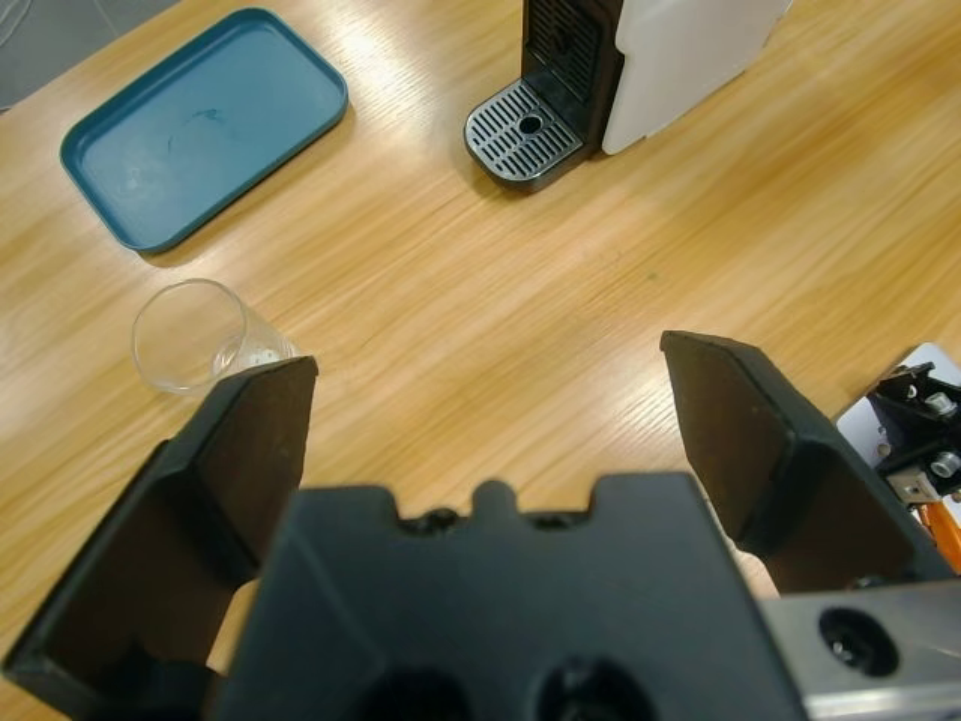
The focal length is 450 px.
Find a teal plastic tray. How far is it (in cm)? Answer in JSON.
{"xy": [204, 123], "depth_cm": 40.1}
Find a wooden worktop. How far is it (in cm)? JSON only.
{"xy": [496, 316], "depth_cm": 35.8}
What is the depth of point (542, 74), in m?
0.352
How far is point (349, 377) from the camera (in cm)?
35.0
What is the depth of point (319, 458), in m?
0.337
